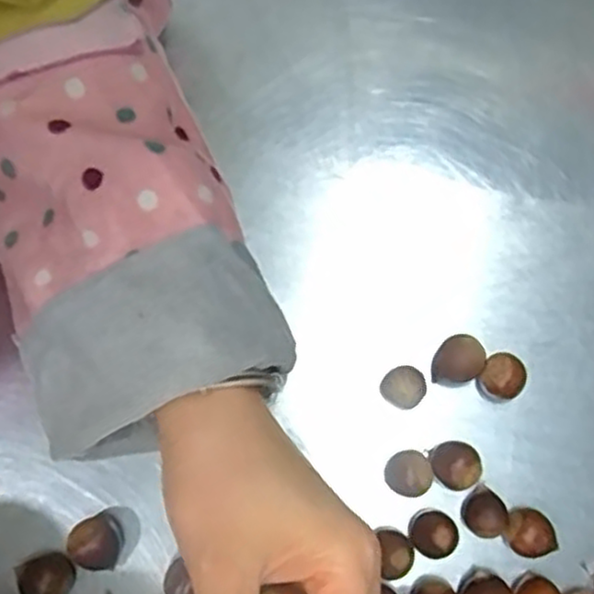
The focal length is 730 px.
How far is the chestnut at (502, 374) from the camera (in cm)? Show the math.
Edges: (477, 378), (527, 378)
Real size ~ 2.4 cm
Size in pixels = 527 - 477 = 50 px
Depth = focal length * real size / size in pixels = 730 * 2.4 / 50 = 35.0 cm
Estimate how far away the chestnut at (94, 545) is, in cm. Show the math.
Edges: (99, 513), (98, 571)
Real size ~ 2.6 cm
Size in pixels = sqrt((99 - 98)**2 + (571 - 513)**2) = 58 px
Depth = focal length * real size / size in pixels = 730 * 2.6 / 58 = 32.7 cm
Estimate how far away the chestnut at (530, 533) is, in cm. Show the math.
Edges: (503, 534), (556, 534)
Real size ~ 2.4 cm
Size in pixels = 556 - 503 = 53 px
Depth = focal length * real size / size in pixels = 730 * 2.4 / 53 = 33.1 cm
